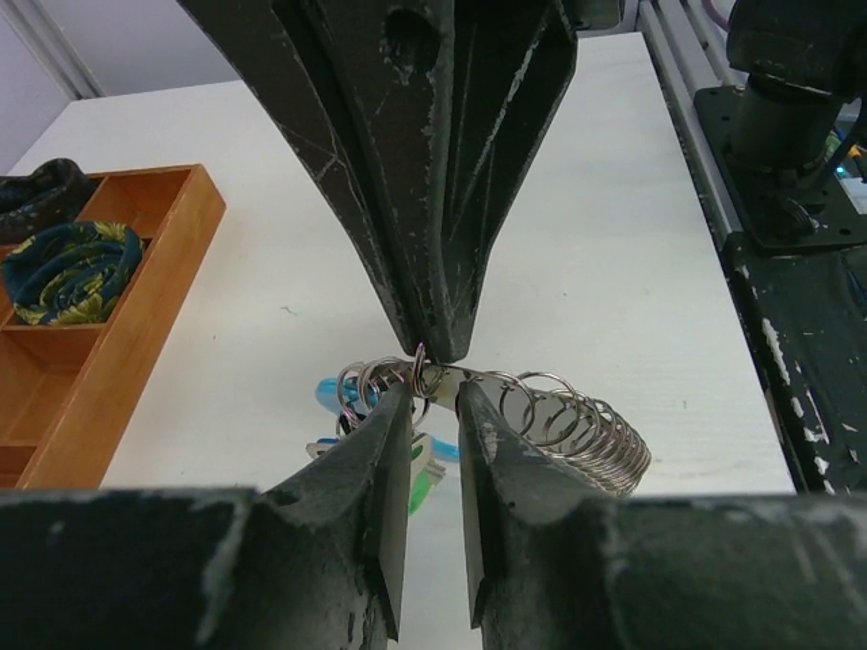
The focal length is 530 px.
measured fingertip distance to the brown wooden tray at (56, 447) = 0.268 m
